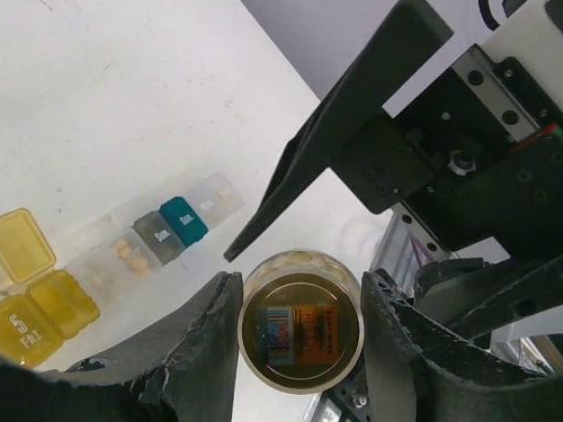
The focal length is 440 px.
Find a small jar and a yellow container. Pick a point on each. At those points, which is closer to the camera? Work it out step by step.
Small jar: pixel (300, 337), depth ≈ 13.7 cm
Yellow container: pixel (17, 242), depth ≈ 26.0 cm
Comparison: 13.7 < 26.0
Answer: small jar
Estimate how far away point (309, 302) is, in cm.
13.8
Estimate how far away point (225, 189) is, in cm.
42.2
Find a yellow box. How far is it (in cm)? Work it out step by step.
Location: (70, 310)
Opposite edges: (42, 277), (84, 326)
Size in the image = √((84 − 42)² + (326 − 277)²) = 65 px
True size ≈ 3.9 cm
Depth = focal length × true size / size in the image = 440 × 3.9 / 65 = 26.4 cm
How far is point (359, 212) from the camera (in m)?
0.595
